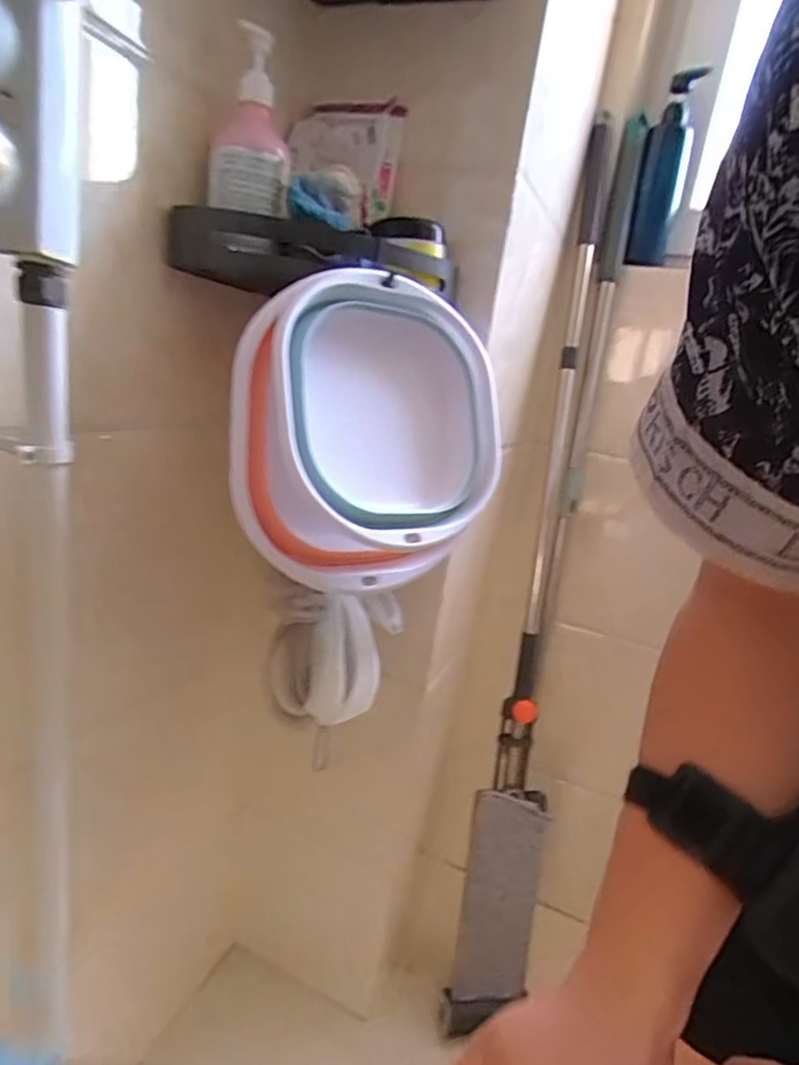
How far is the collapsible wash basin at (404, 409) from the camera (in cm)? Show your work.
Edge pixels: (390, 274), (392, 547)
Real size ≈ 25.2 cm
Size in the image = √((392 - 390)² + (547 - 274)²) = 273 px
Focal length ≈ 610 px
Distance from the camera = focal length × real size / size in the image = 610 × 25.2 / 273 = 56.3 cm
